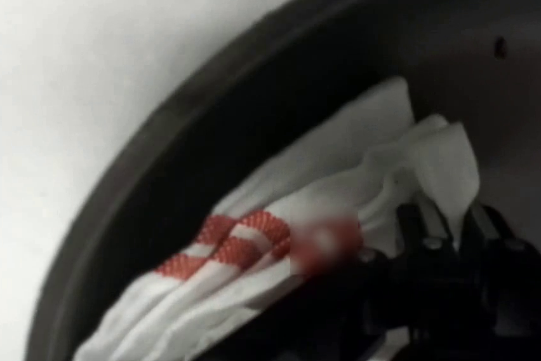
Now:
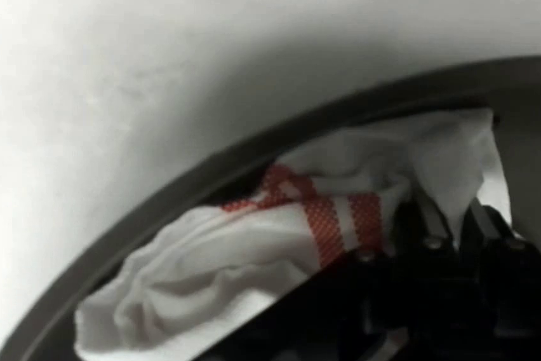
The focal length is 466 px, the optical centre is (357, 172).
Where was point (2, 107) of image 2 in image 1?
[54, 6]
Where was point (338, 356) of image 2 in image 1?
on the gripper
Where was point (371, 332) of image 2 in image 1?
on the gripper
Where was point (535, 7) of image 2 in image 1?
out of view
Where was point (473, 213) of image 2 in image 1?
on the gripper
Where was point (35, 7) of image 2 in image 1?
out of view
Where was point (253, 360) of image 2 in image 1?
on the gripper
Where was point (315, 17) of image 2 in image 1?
out of view
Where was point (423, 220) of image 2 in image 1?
on the gripper
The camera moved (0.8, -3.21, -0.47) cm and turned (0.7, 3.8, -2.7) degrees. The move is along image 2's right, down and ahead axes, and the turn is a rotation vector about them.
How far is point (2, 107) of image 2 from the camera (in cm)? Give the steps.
Same point in image 1: (54, 6)
Lens distortion: small
Corrected for the turn = (54, 6) rotated by (-0.7, -3.8, 2.7) degrees = (18, -11)
Disparity in y = -11 - 107 = -118 px
Pixels from centre = -11 - 172 = -183 px
Depth = (focal length * move down - pixels from centre * move ahead) / disparity = (466 * (-3.21) - (-183) * (-0.47)) / (-118) = (-1495.86 - 86.01) / (-118) = -1581.87 / (-118) = 13.4 cm
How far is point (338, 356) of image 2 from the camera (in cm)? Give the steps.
Same point in image 1: it moves with the camera, so can't triangulate
Depth by eye ≈ 11.3 cm
